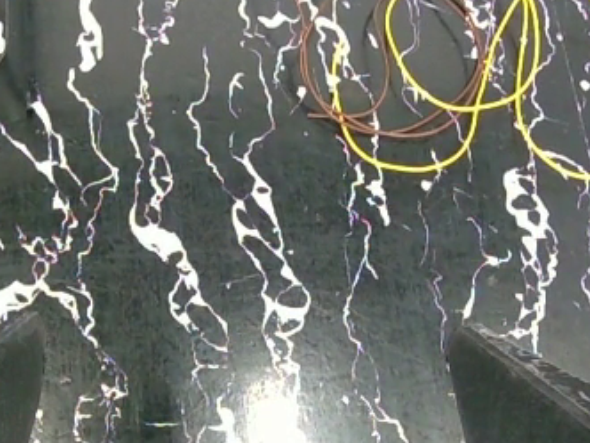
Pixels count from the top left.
Which object lies further away from the lens, pixel column 576, row 146 or pixel column 331, row 290? Pixel column 576, row 146.
the camera and pixel column 374, row 144 less than 30 cm apart? No.
Which one is more in the foreground, pixel column 560, row 139 or pixel column 82, row 96? Pixel column 82, row 96.
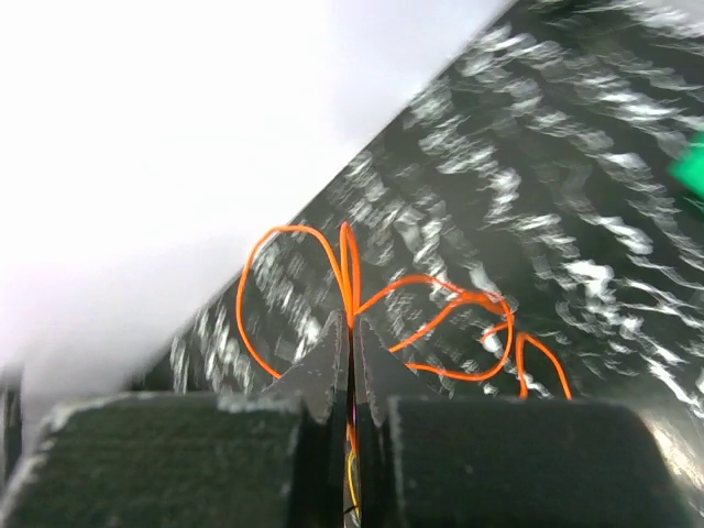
Which object lies further away from the lens, pixel column 383, row 135 or pixel column 162, row 125? Pixel column 383, row 135.
the camera and pixel column 341, row 31 less than 30 cm apart? No.
Which one is more in the foreground, pixel column 70, row 329 or pixel column 666, row 304? Pixel column 666, row 304.
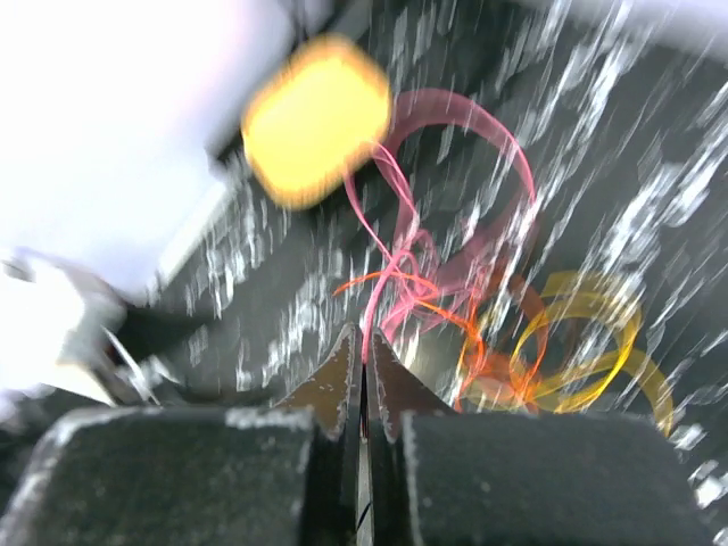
Which object lies further away from the lens, pixel column 416, row 251 or pixel column 59, row 361? Pixel column 416, row 251.
the camera and pixel column 274, row 167 less than 110 cm apart? Yes.
Which one is more in the foreground, pixel column 51, row 48 or pixel column 531, row 57? Pixel column 51, row 48.
